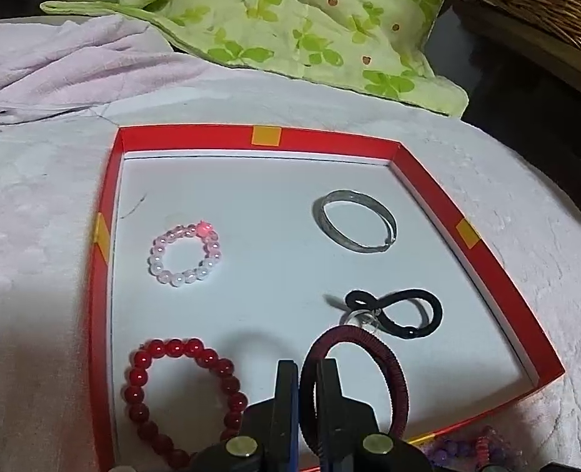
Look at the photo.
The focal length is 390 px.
**Question:** Give me the range from the camera to point (45,409).
[A] 1 centimeter [B] 3 centimeters [C] 7 centimeters [D] 14 centimeters
**Answer:** D

**Question:** how much behind point (102,391) is point (374,29)
[A] 26 centimeters [B] 271 centimeters [C] 124 centimeters [D] 57 centimeters
**Answer:** D

**Question:** how much farther is point (271,319) compared to point (84,392)
[A] 5 centimeters [B] 12 centimeters [C] 8 centimeters [D] 4 centimeters
**Answer:** A

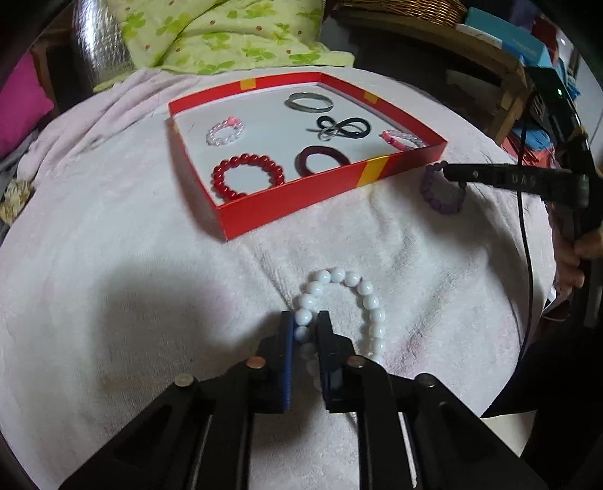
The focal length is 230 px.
**Question:** Give me the range from the camera to point (248,254).
[A] 24 centimeters [B] 41 centimeters [C] 9 centimeters [D] 15 centimeters
**Answer:** D

**Question:** how much behind point (463,253) is point (190,132)
[A] 6 centimeters [B] 4 centimeters
**Answer:** A

**Question:** how much farther is point (330,248) compared to point (194,344)
[A] 4 centimeters [B] 2 centimeters
**Answer:** A

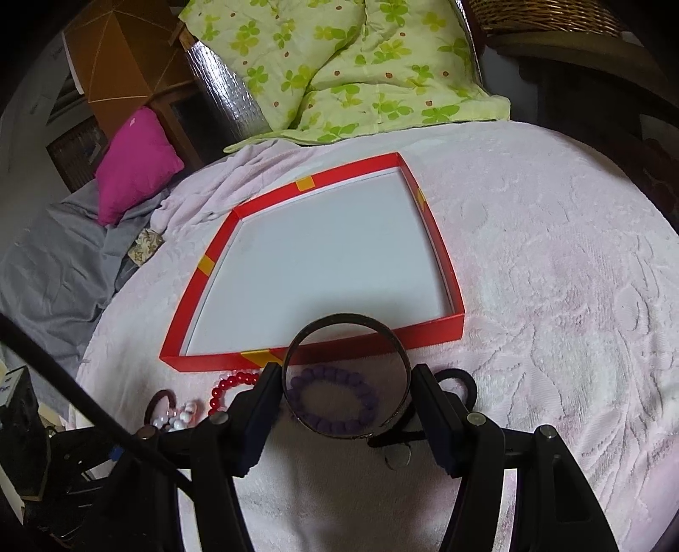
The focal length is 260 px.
**Question:** Give me the range from the camera to point (277,178).
[A] 13 centimeters [B] 21 centimeters [C] 33 centimeters [D] 52 centimeters
**Answer:** D

**Question:** how much behind point (550,212) is point (233,150)
[A] 141 centimeters [B] 96 centimeters [C] 45 centimeters [D] 66 centimeters
**Answer:** C

**Question:** how much farther is point (128,232) compared to point (541,399)
[A] 44 centimeters [B] 158 centimeters [C] 300 centimeters [D] 84 centimeters
**Answer:** A

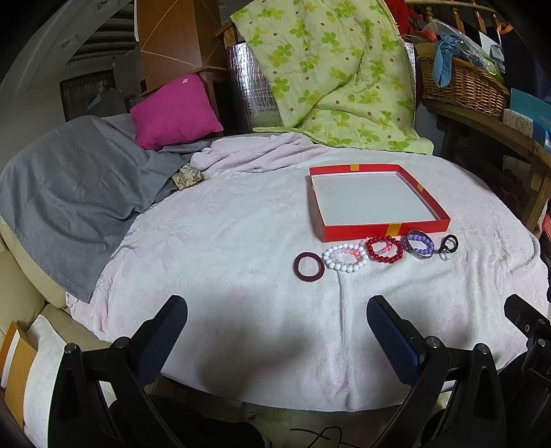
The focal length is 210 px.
**Question:** Give me the range from the camera to point (405,276).
[A] 15 centimeters [B] 27 centimeters
**Answer:** B

**Question:** how much behind point (282,366) is point (243,306)
[A] 2 centimeters [B] 11 centimeters [C] 6 centimeters [D] 4 centimeters
**Answer:** C

**Question:** how much farther is point (106,164) compared to point (416,238)
[A] 23 centimeters [B] 16 centimeters [C] 49 centimeters [D] 34 centimeters
**Answer:** A

